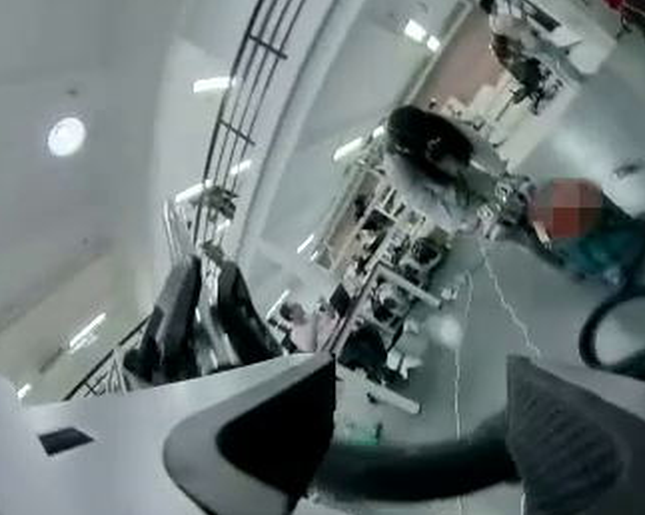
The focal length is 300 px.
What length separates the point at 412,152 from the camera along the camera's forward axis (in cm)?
113.0

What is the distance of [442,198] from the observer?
49.23 inches

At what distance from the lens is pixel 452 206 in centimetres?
125.7

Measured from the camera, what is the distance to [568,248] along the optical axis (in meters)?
0.917

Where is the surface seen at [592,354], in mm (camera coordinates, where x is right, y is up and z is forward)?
(954, -410, 819)

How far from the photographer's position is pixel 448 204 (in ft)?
4.124

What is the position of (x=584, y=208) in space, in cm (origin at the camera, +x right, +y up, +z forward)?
(90.0, 14.9, 78.3)

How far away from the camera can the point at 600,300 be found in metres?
0.907

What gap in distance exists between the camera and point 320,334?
9.639 ft

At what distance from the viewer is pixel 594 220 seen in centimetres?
76.7

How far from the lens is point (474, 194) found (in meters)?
1.220

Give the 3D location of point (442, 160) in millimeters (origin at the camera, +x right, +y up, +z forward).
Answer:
(482, 399, 1131)
